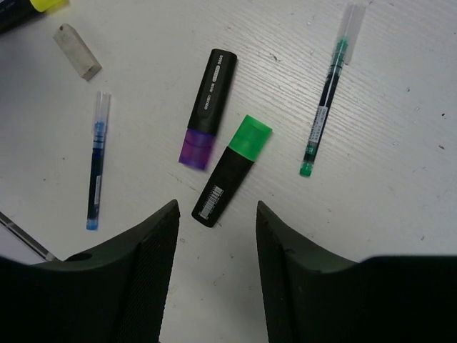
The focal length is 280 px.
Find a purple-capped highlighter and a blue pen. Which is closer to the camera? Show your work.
Purple-capped highlighter: at (215, 86), depth ≈ 24.2 cm
Blue pen: at (102, 110), depth ≈ 28.2 cm
Compare the depths: 24.2 < 28.2
Closer to the camera: purple-capped highlighter
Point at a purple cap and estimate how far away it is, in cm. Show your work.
Position in the image: (197, 146)
Edges: (191, 166), (201, 132)
Apparent size = √((201 - 191)² + (166 - 132)²) = 35 px
Actual size ≈ 3.1 cm
Distance = focal length × actual size / apparent size = 280 × 3.1 / 35 = 24.8 cm
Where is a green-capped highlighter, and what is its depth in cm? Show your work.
Position in the image: (241, 153)
Edges: (200, 221), (260, 122)
Apparent size = √((260 - 200)² + (221 - 122)²) = 116 px
Actual size ≈ 10.3 cm
Distance = focal length × actual size / apparent size = 280 × 10.3 / 116 = 24.9 cm
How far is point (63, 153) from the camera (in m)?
0.297
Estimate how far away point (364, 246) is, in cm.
23.5
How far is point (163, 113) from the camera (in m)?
0.268
